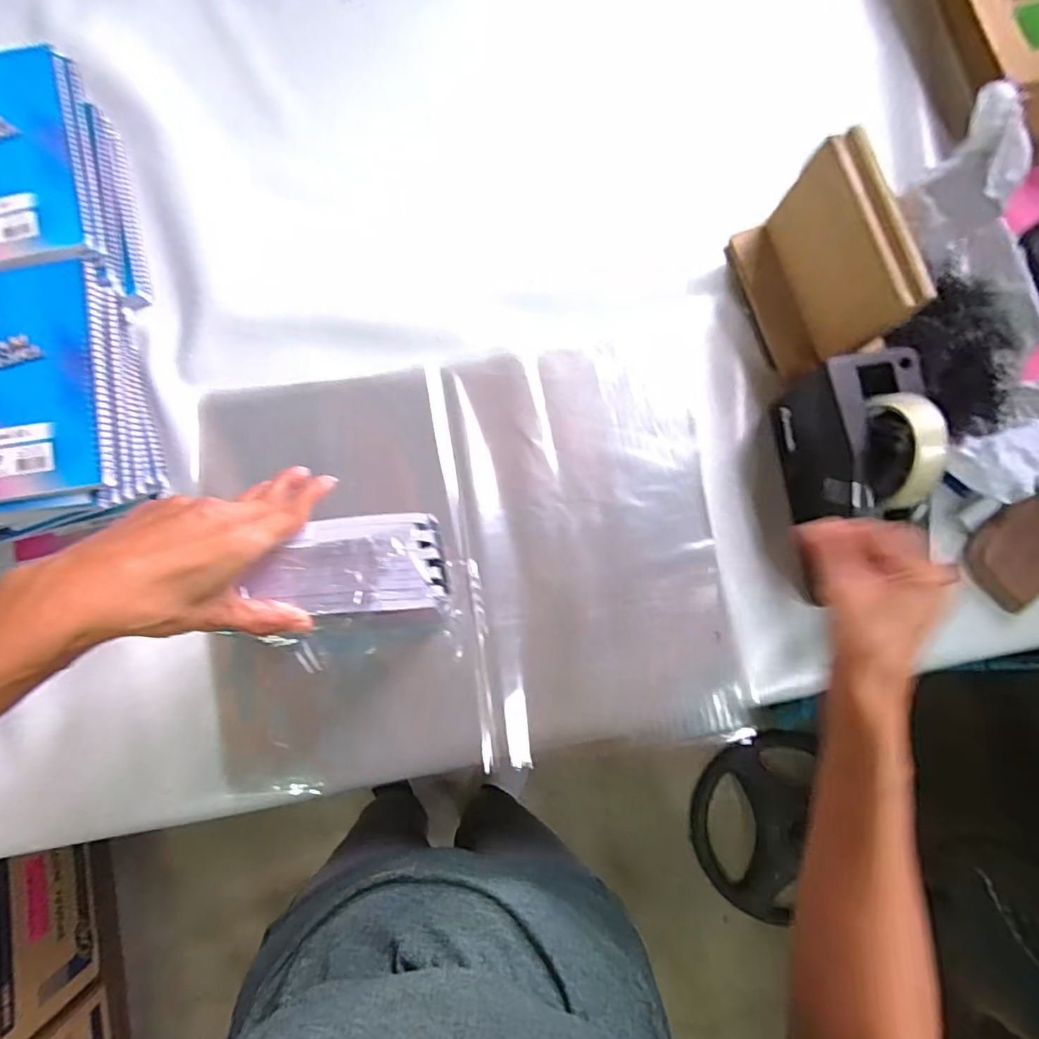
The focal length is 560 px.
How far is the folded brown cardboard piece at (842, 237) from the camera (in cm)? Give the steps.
Opposite edges: (823, 142), (901, 325)
True span ≈ 17.8 cm
Span in the image = √((901 - 823)² + (325 - 142)²) = 199 px
Distance = focal length × true span / span in the image = 560 × 17.8 / 199 = 50.1 cm
